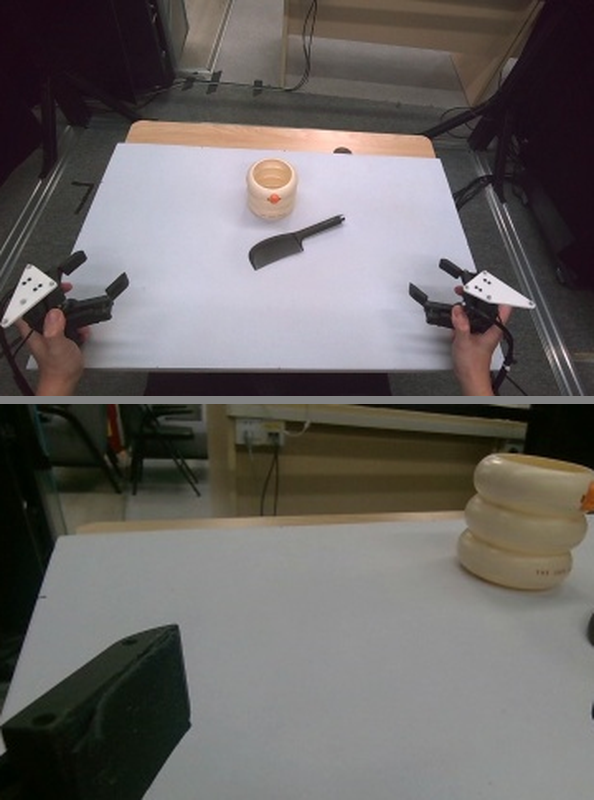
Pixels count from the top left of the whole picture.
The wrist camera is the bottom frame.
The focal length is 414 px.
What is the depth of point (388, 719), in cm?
20.6
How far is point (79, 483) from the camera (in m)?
3.079
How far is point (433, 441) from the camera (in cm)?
169.0
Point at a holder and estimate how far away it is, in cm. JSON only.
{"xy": [528, 519], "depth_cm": 32.7}
